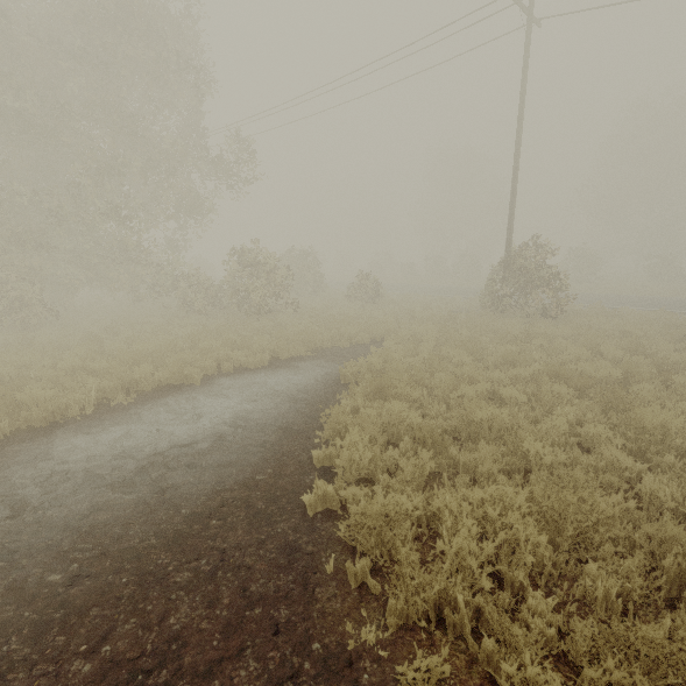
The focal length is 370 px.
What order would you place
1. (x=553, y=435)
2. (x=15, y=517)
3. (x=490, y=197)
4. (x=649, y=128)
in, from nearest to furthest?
(x=15, y=517)
(x=553, y=435)
(x=649, y=128)
(x=490, y=197)

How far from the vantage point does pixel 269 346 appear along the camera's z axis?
451 inches

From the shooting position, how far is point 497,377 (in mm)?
8672

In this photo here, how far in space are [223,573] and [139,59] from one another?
64.5ft

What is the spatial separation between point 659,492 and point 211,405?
7.71 m

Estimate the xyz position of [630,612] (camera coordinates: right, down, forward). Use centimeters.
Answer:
(241, 226, 308)

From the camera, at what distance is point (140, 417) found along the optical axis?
7.60 meters

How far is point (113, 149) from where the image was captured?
55.5 ft

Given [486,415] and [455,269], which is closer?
[486,415]

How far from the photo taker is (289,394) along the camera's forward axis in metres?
8.82

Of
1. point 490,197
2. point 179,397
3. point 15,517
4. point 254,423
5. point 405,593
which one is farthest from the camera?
point 490,197

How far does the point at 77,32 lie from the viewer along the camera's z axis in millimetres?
16000

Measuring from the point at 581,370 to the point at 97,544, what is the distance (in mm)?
10696

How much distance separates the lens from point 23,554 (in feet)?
13.3

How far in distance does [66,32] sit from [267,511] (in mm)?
21344

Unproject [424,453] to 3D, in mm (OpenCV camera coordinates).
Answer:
(1078, 1474, 4908)

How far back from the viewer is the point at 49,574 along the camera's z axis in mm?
3802

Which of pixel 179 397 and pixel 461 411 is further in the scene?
pixel 179 397

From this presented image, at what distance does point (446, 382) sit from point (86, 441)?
6.94 m

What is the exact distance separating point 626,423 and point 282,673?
21.6 ft

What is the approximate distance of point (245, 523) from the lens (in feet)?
14.8

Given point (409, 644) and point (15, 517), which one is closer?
point (409, 644)

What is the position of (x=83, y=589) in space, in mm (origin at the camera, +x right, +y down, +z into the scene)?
(-2580, 2455, 3618)
